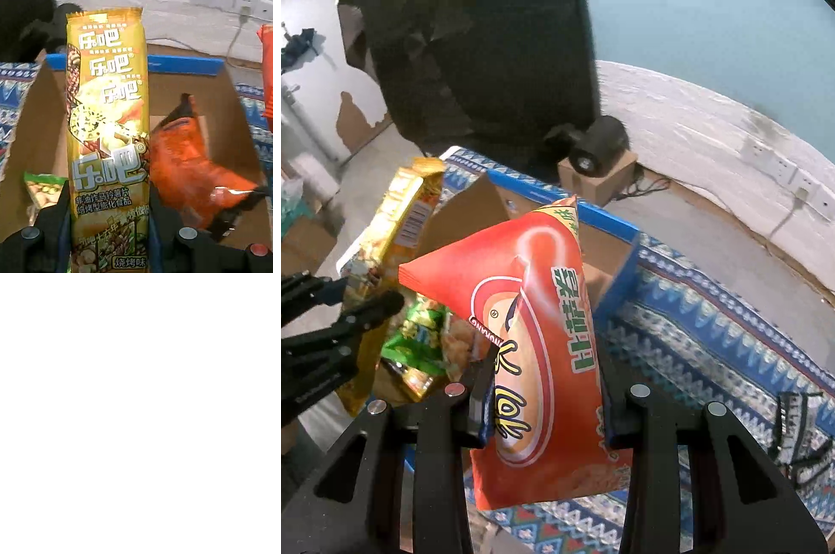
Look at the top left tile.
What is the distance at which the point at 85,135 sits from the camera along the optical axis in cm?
9.8

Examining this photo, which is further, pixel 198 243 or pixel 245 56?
pixel 245 56

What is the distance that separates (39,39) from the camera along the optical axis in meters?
0.704

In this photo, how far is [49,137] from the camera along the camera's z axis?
0.957 ft

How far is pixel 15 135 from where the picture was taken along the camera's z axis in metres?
0.204

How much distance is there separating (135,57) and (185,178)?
121mm

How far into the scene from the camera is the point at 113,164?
0.096 meters

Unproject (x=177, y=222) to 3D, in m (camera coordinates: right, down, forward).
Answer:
(0.017, 0.034, 0.091)

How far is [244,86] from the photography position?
1.224 feet

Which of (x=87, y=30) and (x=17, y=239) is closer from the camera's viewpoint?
(x=17, y=239)

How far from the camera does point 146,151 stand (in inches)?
3.96

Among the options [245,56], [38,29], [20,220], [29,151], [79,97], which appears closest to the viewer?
[79,97]

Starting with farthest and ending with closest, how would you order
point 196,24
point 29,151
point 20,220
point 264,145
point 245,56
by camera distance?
point 245,56 > point 196,24 > point 264,145 > point 29,151 > point 20,220

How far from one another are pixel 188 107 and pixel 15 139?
0.600 feet

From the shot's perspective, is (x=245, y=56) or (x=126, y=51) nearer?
(x=126, y=51)

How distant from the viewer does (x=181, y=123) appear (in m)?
0.241

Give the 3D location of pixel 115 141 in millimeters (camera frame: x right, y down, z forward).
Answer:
(-9, 2, 98)

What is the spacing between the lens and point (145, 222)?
94mm

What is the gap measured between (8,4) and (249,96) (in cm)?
61.9

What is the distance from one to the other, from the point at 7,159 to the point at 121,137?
0.456ft

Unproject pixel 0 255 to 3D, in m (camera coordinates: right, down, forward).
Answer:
(-0.041, 0.039, 0.061)
